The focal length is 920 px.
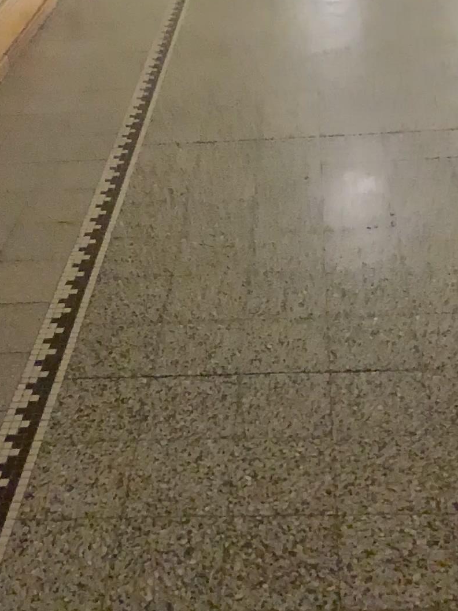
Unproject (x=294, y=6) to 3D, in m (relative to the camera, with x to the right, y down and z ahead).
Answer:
(0.29, -1.33, 4.01)

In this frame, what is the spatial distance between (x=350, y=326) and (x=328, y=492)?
1.65ft

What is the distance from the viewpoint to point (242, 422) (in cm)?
191

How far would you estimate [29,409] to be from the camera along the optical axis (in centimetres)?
200

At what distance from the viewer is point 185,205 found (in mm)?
2662

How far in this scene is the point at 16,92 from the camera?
3491 mm

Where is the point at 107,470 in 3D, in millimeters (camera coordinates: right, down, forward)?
(-238, 322, 1831)

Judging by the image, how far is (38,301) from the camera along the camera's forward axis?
232cm

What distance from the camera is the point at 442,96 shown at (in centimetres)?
310

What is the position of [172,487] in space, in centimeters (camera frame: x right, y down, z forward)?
(-11, 35, 178)

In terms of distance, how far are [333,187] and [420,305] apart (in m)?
0.63

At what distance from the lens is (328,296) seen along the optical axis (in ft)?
7.31

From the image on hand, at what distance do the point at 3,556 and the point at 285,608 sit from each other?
52 centimetres

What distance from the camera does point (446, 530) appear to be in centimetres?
162

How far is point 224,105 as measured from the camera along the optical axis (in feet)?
10.5
